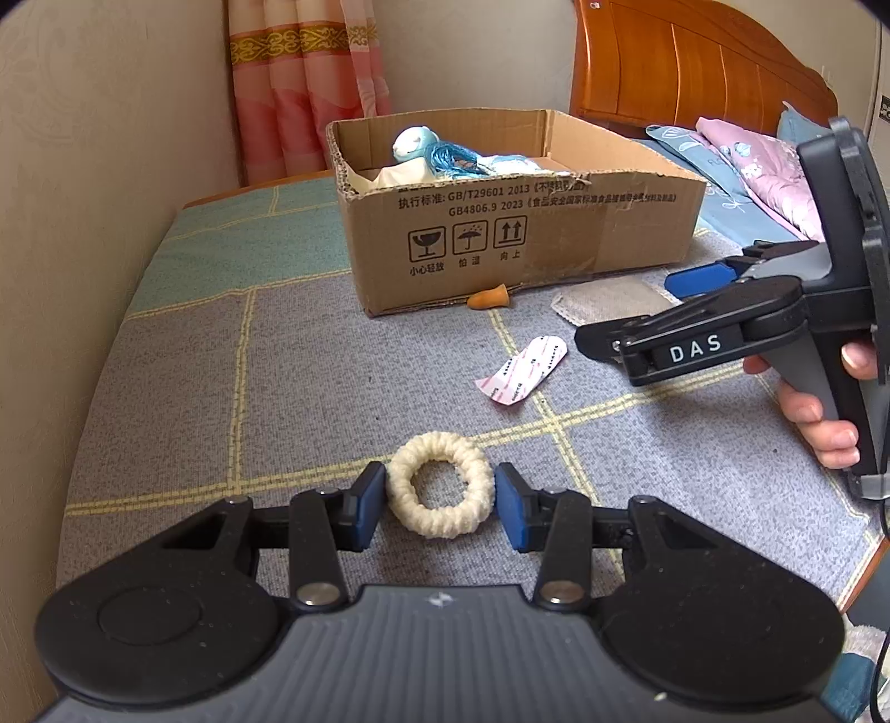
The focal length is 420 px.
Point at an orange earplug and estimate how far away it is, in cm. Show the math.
Location: (490, 298)
Endpoints: (469, 307), (508, 293)
Size in pixels = √((508 - 469)² + (307 - 293)²) = 41 px
True size ≈ 2.4 cm
Depth = focal length · true size / size in pixels = 420 · 2.4 / 41 = 24.6 cm
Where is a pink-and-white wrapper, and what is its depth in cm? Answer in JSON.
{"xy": [523, 370], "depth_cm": 20.7}
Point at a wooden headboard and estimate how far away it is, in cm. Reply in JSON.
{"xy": [696, 73], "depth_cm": 91.0}
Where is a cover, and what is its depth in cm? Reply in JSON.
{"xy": [312, 384], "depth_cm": 20.4}
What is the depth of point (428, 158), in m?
0.348
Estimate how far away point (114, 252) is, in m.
0.252
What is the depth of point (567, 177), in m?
0.207
